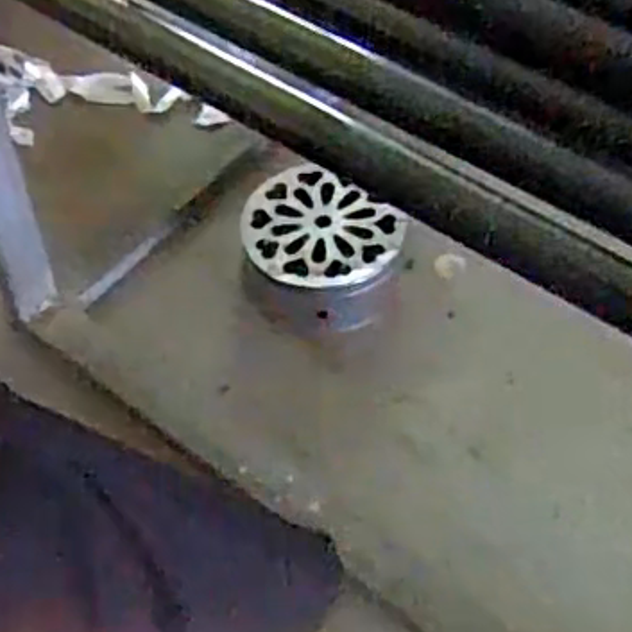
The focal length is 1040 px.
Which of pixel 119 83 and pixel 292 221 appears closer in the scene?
pixel 292 221

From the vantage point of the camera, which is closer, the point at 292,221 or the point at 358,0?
the point at 358,0

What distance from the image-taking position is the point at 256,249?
0.83 m

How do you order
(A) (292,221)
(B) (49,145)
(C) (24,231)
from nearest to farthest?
1. (C) (24,231)
2. (A) (292,221)
3. (B) (49,145)

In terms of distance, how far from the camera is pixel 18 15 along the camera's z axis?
99.2 centimetres

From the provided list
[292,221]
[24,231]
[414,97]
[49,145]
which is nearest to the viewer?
[414,97]

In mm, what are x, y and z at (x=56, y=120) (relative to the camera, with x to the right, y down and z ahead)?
(-248, -187, 981)

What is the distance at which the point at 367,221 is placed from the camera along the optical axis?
0.84 m

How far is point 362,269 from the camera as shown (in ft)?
2.69

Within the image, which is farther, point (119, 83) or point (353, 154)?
point (119, 83)

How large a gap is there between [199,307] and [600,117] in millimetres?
616

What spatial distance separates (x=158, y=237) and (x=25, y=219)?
0.16 meters

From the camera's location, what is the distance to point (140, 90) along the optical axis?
99.2cm

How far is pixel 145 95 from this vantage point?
0.99 m

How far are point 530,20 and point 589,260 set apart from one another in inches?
3.05

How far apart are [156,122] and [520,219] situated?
77.4 centimetres

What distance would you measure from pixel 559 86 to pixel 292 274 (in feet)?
1.80

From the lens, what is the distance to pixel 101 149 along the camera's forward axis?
0.98m

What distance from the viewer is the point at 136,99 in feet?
3.24

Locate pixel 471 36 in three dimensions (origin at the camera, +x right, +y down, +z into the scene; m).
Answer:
(0.044, -0.079, 0.288)

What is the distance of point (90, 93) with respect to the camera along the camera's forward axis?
3.250 ft

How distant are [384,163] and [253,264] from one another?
56.5 cm

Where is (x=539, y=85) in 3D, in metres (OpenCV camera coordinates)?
(0.062, -0.063, 0.281)
